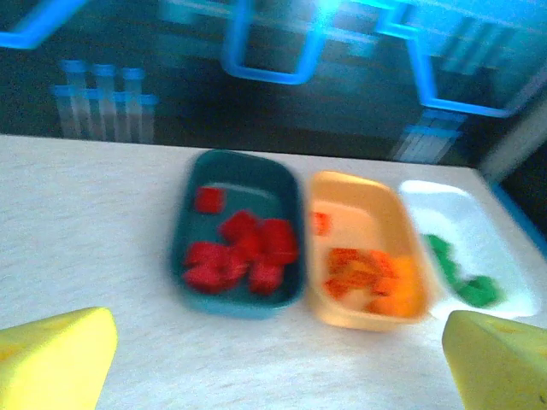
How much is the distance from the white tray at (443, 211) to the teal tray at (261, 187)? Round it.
36 cm
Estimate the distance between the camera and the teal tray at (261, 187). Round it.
54 cm
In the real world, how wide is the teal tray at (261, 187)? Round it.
16 cm
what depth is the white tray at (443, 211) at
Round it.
63 cm
